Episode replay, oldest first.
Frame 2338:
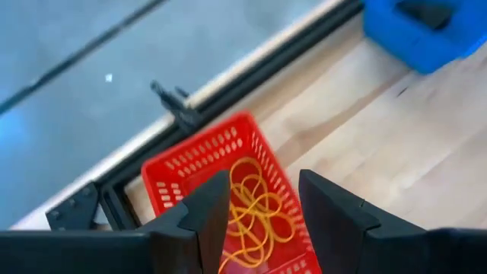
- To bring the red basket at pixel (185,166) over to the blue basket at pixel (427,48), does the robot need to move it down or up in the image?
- up
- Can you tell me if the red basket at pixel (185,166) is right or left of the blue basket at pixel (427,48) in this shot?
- left
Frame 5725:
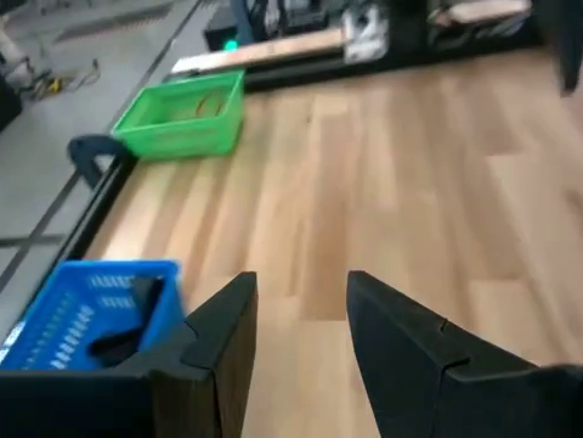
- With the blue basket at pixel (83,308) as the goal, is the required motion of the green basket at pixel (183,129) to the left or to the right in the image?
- left
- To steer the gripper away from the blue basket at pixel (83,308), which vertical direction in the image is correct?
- up
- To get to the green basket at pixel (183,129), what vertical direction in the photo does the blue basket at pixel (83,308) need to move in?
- up
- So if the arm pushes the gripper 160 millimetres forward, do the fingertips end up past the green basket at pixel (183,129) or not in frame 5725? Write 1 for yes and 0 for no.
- 0
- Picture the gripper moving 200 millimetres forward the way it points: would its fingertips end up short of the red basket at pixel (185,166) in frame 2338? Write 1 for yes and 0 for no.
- 0
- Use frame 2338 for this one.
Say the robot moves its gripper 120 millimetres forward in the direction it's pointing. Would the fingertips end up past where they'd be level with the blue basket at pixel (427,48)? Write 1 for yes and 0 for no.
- 0
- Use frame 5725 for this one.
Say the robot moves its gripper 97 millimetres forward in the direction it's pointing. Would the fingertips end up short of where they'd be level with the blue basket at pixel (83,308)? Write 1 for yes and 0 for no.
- 1
